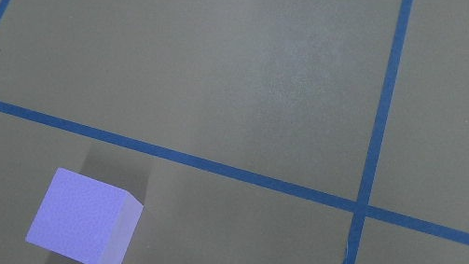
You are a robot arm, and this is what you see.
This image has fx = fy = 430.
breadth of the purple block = 0.080 metres.
